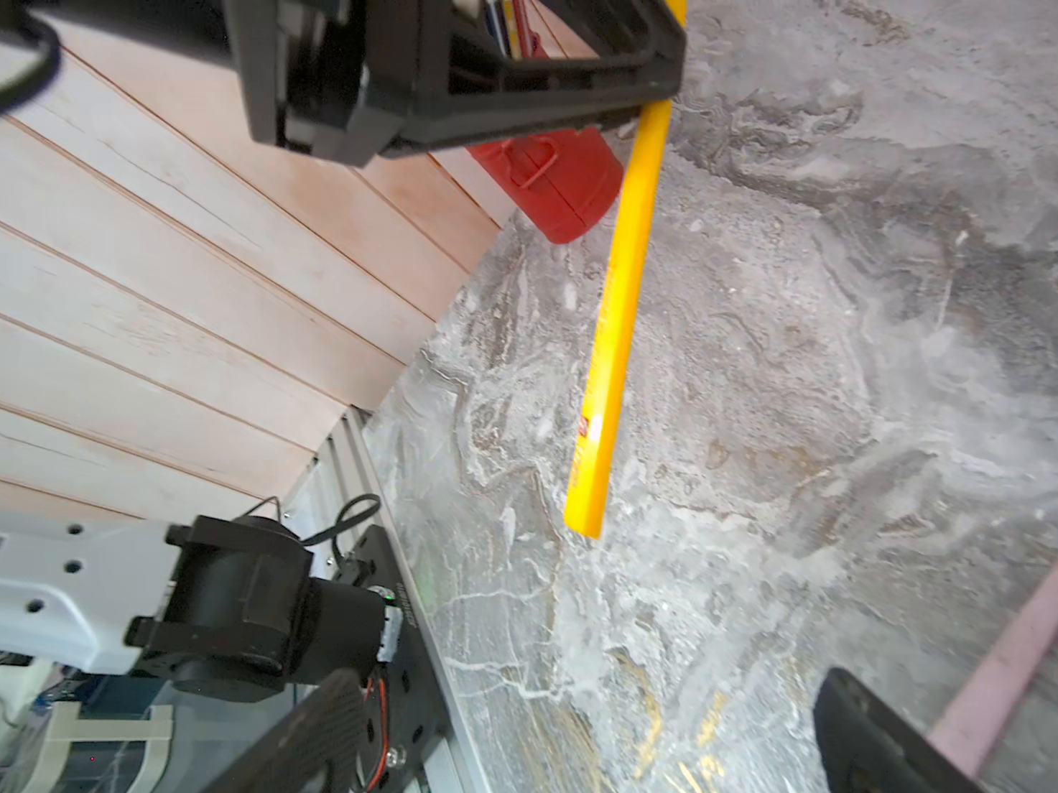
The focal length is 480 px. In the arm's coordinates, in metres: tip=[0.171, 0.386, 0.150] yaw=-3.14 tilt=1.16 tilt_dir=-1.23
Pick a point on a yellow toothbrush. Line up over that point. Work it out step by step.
Yellow toothbrush: pixel (617, 297)
Spot straight below the gripper: (807, 733)
Gap right in the picture ≈ 0.009 m (as if seen from straight overhead; perspective puts the point's pixel left of the landing spot)
Gap up in the picture ≈ 0.098 m
Picture right, in the arm's axes = (cos(yaw), sin(yaw)) = (cos(-3.14), sin(-3.14)) = (-1.000, -0.002)
Picture up, in the arm's axes = (-sin(yaw), cos(yaw)) = (0.002, -1.000)
Move = gap right × picture right + gap up × picture up = 0.009 × (-1.000, -0.002) + 0.098 × (0.002, -1.000) = (-0.009, -0.098) m
Goal = tip + move = (0.171, 0.386) + (-0.009, -0.098) = (0.162, 0.288) m
Distance to move = √((-0.009)² + (-0.098)²) = 0.098 m
Lined up already (within 0.02 m)? 0.098 ≥ 0.02, so no
